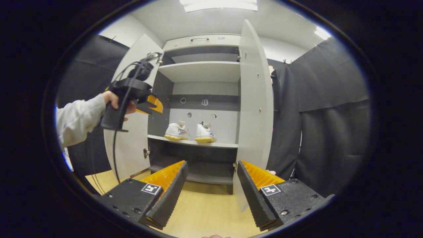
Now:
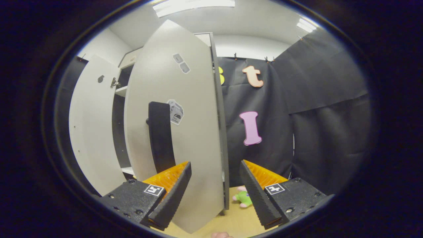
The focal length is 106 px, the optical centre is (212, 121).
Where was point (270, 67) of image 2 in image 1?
[287, 69]
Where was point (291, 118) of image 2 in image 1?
[301, 116]
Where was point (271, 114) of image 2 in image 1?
[284, 110]
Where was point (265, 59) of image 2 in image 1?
[284, 61]
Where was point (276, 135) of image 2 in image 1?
[286, 129]
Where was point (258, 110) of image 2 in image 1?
[274, 107]
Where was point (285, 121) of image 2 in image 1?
[295, 118]
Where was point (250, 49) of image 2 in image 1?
[271, 51]
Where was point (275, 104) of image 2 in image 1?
[288, 102]
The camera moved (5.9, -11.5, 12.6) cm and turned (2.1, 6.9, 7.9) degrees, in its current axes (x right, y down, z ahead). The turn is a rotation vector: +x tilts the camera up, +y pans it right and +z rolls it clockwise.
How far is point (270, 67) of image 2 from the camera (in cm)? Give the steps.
Same point in image 1: (287, 69)
Lens distortion: too large to triangulate
Depth by eye ≈ 89.1 cm
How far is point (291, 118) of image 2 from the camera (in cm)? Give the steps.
Same point in image 1: (301, 116)
Lens distortion: too large to triangulate
Depth by eye ≈ 83.3 cm
